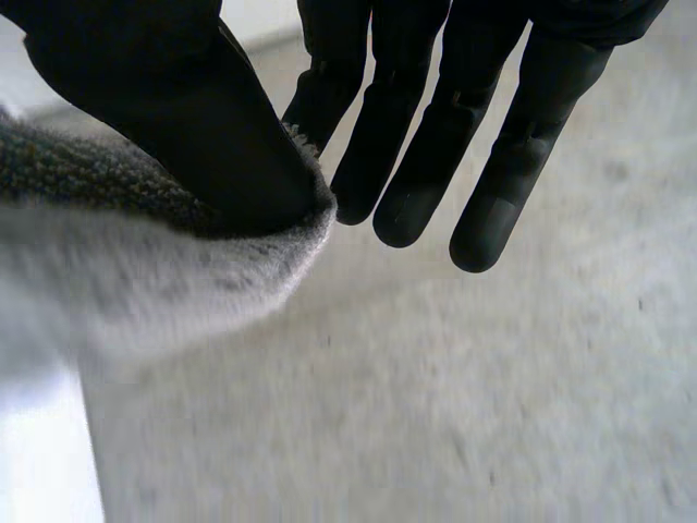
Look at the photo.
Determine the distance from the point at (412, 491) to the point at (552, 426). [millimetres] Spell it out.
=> two hundred fifty-one millimetres
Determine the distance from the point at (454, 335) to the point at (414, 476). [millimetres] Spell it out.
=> two hundred thirty-six millimetres
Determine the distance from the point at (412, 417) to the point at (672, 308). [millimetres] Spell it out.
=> four hundred ninety-one millimetres
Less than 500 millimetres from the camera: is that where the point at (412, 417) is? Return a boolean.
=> false
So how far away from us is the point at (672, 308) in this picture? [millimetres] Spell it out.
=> seven hundred thirty-seven millimetres
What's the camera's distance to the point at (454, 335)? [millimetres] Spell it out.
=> seven hundred thirty-seven millimetres
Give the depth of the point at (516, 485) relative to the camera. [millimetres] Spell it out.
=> six hundred sixty-eight millimetres
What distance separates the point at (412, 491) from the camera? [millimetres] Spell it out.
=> six hundred seventy millimetres
